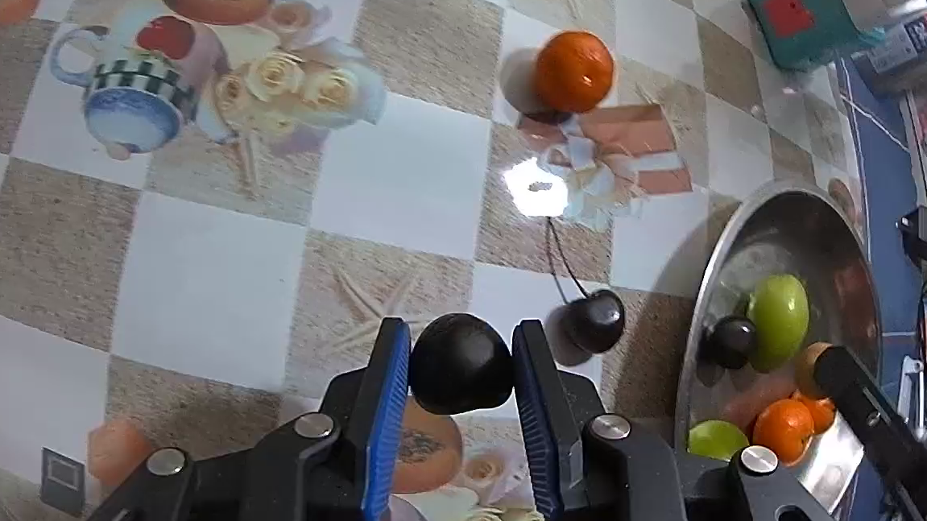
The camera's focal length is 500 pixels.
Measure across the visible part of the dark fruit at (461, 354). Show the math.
Physical size ≈ 2.5 cm
Endpoints: (461, 312), (461, 414)
Size in pixels = 414 - 312 = 102 px
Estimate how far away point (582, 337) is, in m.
0.193
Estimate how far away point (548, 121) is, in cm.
22.4
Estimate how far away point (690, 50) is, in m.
0.273
